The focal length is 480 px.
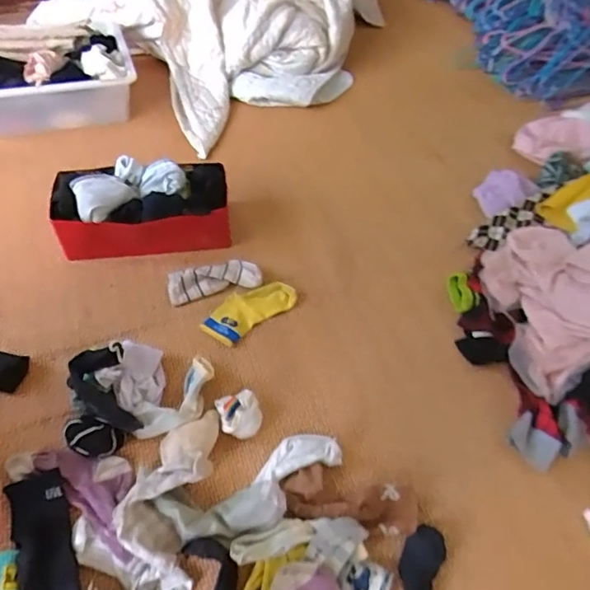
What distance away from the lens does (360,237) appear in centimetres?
89.9

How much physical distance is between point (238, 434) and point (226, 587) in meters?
0.172

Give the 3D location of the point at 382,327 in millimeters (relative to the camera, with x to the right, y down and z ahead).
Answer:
(144, 54, 795)

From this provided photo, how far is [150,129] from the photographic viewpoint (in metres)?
1.074

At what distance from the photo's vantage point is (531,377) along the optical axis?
676 millimetres

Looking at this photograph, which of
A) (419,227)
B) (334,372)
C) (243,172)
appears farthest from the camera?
(243,172)

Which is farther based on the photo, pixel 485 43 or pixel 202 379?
pixel 485 43

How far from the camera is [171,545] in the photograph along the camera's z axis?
22.35 inches

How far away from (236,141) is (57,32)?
424 mm

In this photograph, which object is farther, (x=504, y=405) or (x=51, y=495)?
(x=504, y=405)

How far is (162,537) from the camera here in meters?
0.568

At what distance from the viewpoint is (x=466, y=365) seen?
73.2cm

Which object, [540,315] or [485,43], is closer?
[540,315]

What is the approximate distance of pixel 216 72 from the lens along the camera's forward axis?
111.7 centimetres

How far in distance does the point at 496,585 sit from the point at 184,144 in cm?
95.4

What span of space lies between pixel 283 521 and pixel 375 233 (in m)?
0.533

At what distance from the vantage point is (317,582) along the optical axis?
525mm

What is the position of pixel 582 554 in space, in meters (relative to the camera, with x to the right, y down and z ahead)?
(0.353, 0.319, 0.595)

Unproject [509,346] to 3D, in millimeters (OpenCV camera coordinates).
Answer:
(321, 77, 722)

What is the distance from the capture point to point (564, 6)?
1.192m

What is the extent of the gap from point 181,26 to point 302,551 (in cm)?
108.0

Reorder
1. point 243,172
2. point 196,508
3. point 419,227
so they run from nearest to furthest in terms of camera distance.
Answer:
1. point 196,508
2. point 419,227
3. point 243,172

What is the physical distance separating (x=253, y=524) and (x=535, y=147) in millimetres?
918
